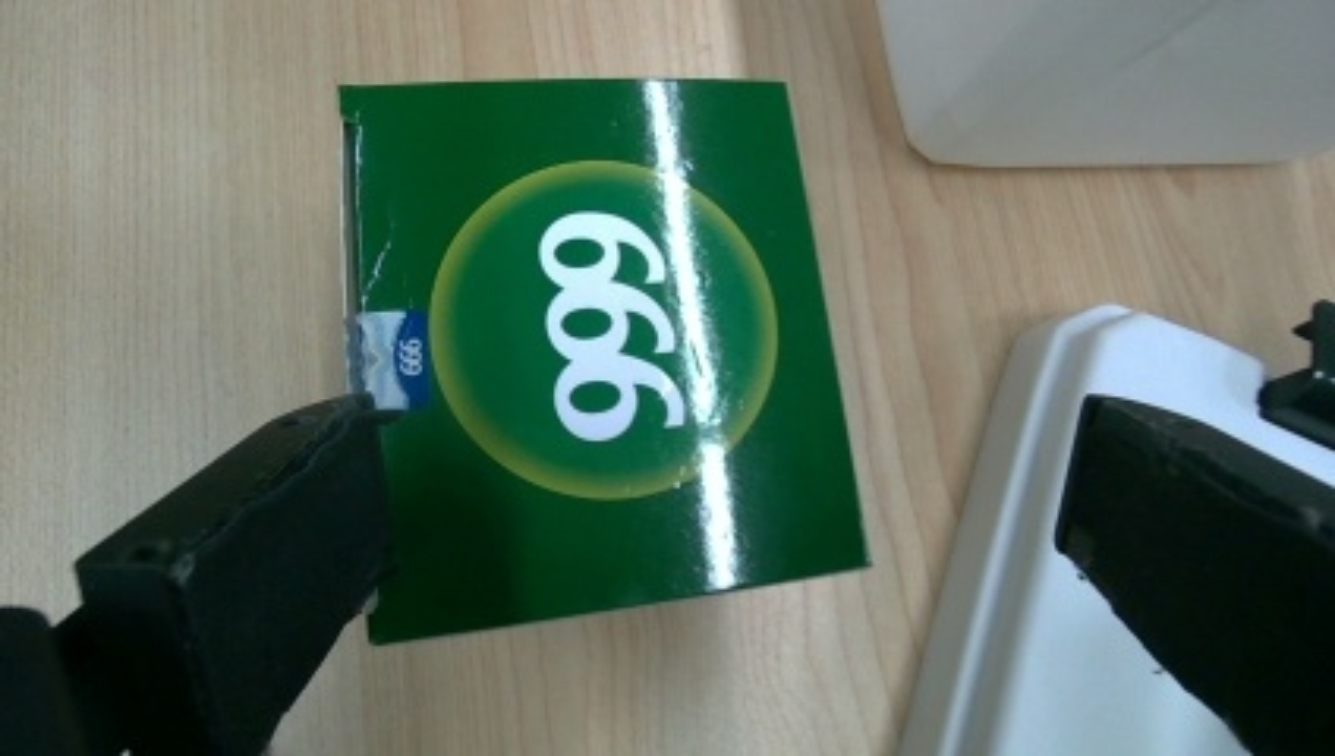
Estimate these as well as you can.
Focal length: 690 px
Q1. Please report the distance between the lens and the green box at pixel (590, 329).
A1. about 10.6 centimetres

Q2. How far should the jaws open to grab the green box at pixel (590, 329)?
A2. about 7.3 centimetres

